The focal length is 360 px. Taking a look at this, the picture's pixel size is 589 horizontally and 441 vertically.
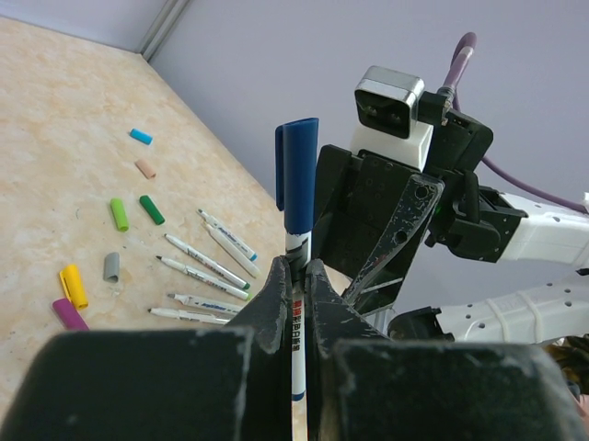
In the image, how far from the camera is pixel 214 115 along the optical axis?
0.805 m

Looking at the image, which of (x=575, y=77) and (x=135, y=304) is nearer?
(x=135, y=304)

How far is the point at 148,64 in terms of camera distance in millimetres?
819

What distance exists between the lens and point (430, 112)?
242 millimetres

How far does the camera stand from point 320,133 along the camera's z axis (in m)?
0.751

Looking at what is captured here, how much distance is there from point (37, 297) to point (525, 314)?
0.508 meters

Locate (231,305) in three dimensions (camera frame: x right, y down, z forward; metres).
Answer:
(-0.082, 0.102, 0.433)

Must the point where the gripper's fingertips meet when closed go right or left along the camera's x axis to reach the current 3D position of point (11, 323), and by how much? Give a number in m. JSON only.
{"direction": "left", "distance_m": 0.216}

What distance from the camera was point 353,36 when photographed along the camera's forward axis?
2.261 feet

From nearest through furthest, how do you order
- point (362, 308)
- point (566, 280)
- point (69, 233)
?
point (362, 308)
point (69, 233)
point (566, 280)

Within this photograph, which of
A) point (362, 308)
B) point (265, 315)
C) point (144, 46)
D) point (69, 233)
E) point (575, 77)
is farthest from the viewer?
point (144, 46)

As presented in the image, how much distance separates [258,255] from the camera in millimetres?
569

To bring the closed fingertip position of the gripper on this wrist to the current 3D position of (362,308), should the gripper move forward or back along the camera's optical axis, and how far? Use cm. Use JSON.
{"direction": "forward", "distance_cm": 10.3}

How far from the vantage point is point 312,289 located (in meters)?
0.106

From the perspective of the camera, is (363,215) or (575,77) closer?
(363,215)

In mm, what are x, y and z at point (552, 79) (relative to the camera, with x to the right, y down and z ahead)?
(437, -245, 613)

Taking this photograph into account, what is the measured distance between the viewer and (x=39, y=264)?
310 millimetres

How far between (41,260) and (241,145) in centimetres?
53.8

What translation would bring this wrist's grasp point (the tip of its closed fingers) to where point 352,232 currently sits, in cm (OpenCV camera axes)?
(4.1, -1.0, 13.5)

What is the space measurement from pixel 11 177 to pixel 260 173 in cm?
50.1

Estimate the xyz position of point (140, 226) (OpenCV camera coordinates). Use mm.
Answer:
(-190, 6, 428)

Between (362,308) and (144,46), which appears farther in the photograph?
(144,46)

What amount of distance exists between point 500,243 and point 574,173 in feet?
1.404

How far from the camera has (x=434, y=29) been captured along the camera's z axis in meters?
0.647

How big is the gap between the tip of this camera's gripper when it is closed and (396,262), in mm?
130

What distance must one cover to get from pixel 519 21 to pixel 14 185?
767mm

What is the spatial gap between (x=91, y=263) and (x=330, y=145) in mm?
259
